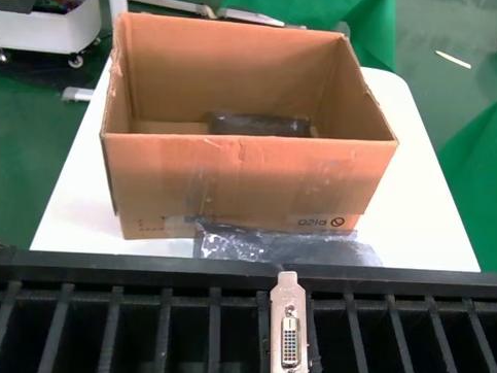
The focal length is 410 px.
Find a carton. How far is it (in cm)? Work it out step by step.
Pixel: (180, 69)
Edge pixels: (249, 25), (249, 226)
Size in the image = 226 − 25 = 201 px
True size ≈ 28.0 cm
Distance from the camera = focal length × true size / size in the image = 410 × 28.0 / 201 = 57.1 cm
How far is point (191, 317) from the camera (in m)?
0.321
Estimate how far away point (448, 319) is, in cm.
36.9
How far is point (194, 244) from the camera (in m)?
0.494
